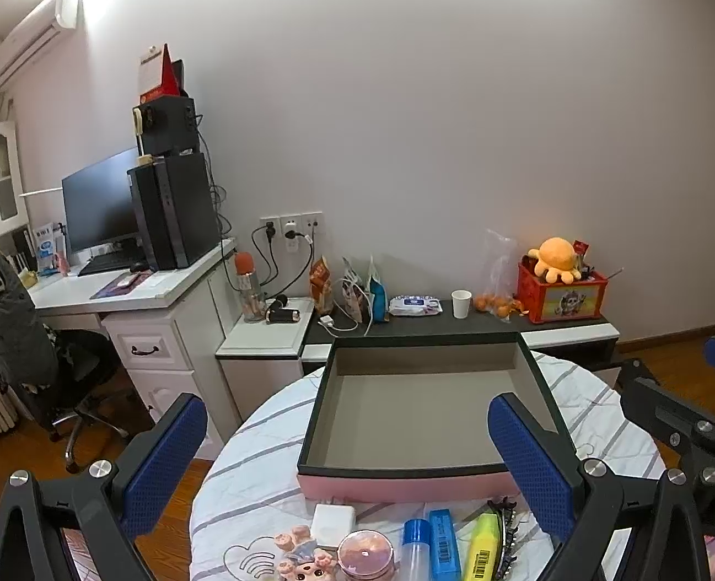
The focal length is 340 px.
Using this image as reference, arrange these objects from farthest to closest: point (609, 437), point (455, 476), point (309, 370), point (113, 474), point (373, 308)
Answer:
point (373, 308)
point (309, 370)
point (609, 437)
point (455, 476)
point (113, 474)

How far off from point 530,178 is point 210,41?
1.358 metres

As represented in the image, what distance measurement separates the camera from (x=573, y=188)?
112.6 cm

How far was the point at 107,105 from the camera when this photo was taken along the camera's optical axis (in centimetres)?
106.6

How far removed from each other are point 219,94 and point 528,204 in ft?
4.143

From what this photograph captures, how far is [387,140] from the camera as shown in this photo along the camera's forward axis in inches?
44.35

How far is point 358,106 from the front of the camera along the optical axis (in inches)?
42.62

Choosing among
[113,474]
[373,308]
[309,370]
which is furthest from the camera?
[373,308]

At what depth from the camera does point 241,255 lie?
116.0 centimetres

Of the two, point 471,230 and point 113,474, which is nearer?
point 113,474

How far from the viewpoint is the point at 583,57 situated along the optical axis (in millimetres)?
903

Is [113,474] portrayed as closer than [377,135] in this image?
Yes

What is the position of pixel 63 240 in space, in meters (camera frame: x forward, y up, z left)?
(1.297, 0.280, 1.566)

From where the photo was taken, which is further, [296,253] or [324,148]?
[296,253]

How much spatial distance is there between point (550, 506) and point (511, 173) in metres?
1.293

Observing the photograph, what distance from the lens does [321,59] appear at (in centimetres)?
101.4

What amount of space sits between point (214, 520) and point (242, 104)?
1.279 m

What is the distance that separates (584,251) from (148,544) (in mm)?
1977

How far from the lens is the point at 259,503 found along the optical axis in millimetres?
300

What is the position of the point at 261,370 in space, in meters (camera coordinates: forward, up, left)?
(1.088, -0.269, 0.321)

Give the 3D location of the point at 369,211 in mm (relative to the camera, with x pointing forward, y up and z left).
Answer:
(1235, 293, -46)

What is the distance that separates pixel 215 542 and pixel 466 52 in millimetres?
1436

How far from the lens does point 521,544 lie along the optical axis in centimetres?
22.6
